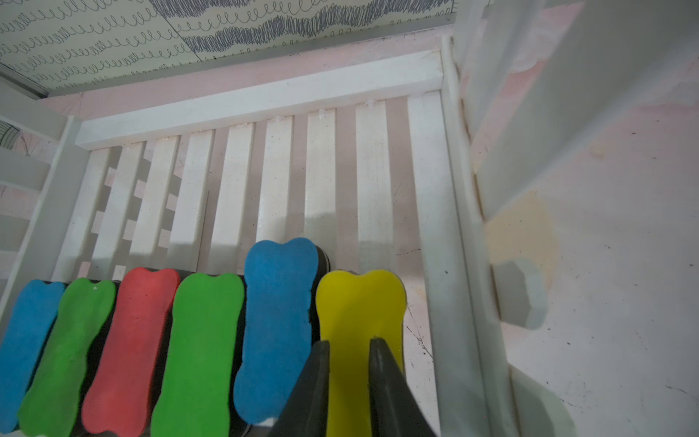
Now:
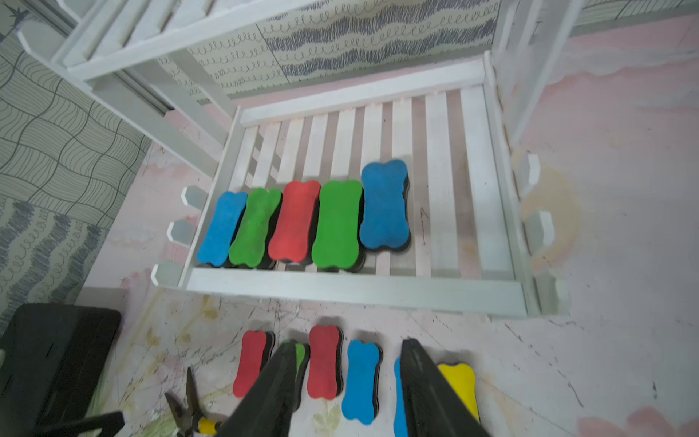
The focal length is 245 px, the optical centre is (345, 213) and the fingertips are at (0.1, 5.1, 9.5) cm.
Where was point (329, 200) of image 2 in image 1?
[189, 314]
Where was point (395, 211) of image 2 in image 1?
[296, 348]
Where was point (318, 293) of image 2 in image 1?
out of view
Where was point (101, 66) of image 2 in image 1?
out of view
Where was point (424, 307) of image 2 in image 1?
out of view
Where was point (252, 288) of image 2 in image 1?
out of view
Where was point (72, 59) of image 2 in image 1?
out of view
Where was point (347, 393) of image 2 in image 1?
out of view
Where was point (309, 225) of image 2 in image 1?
[154, 366]
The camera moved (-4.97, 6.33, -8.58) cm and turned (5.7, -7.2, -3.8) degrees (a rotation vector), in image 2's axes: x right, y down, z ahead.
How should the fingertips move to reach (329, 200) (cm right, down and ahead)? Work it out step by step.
In image 1: (189, 314)
Lens distortion: small
Corrected for the turn = (189, 314) rotated by (-5.7, 7.2, 3.8) degrees = (217, 326)
Disparity in y = 326 - 200 = 126 px
Pixels from centre = 326 - 213 = 113 px
Depth = (focal length * move down - pixels from centre * move ahead) / disparity = (245 * 6.33 - 113 * (-8.58)) / 126 = (1550.85 - (-969.54)) / 126 = 2520.39 / 126 = 20.0 cm
Right of the camera = (x - centre x) * depth / focal length = (329 - 345) * 20.0 / 245 = -1.3 cm
Down from the camera = (y - centre y) * depth / focal length = (200 - 213) * 20.0 / 245 = -1.1 cm
From the fingertips = (right, down, depth) - fingertips = (-1.3, -1.1, 20.0) - (0.1, 5.1, 9.5) = (-1.4, -6.2, 10.5) cm
Would closing now pinch that exact spot? no
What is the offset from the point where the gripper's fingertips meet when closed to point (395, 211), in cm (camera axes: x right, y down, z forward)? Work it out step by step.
In image 1: (296, 348)
Lens distortion: small
Corrected for the turn = (296, 348) rotated by (-5.7, 7.2, 3.8) degrees = (315, 376)
Disparity in y = 376 - 211 = 165 px
Pixels from centre = 376 - 213 = 163 px
Depth = (focal length * move down - pixels from centre * move ahead) / disparity = (245 * 6.33 - 163 * (-8.58)) / 165 = (1550.85 - (-1398.54)) / 165 = 2949.39 / 165 = 17.9 cm
Right of the camera = (x - centre x) * depth / focal length = (395 - 345) * 17.9 / 245 = 3.7 cm
Down from the camera = (y - centre y) * depth / focal length = (211 - 213) * 17.9 / 245 = -0.1 cm
From the fingertips = (right, down, depth) - fingertips = (3.7, -0.1, 17.9) - (0.1, 5.1, 9.5) = (3.6, -5.2, 8.4) cm
Would closing now pinch that exact spot? no
